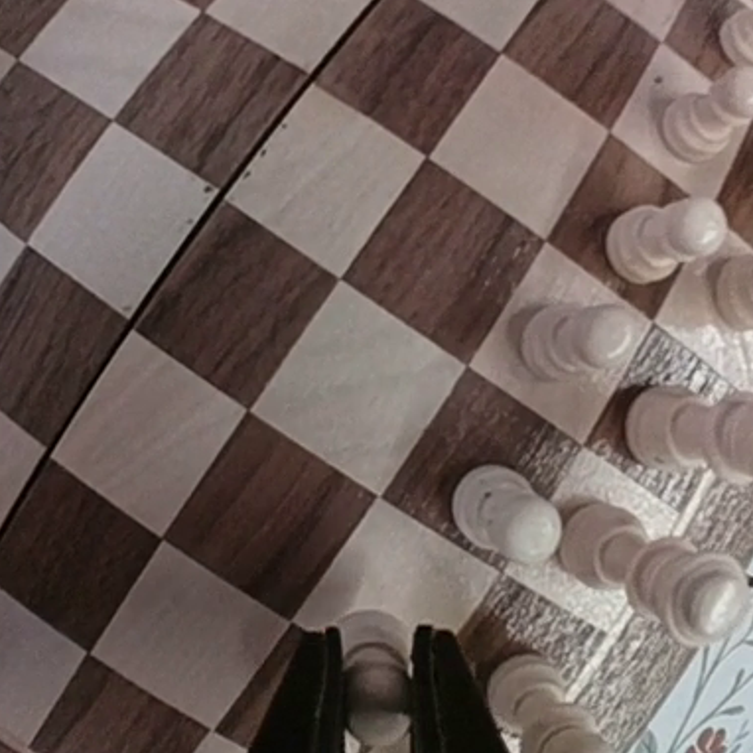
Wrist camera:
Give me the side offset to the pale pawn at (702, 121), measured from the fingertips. It comes to 0.070 m to the right.
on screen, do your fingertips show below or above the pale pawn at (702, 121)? The fingertips appear below the pale pawn at (702, 121) in the shot.
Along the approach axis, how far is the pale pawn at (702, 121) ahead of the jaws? 0.074 m from the fingertips.
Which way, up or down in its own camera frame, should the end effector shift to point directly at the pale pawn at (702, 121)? Should be up.
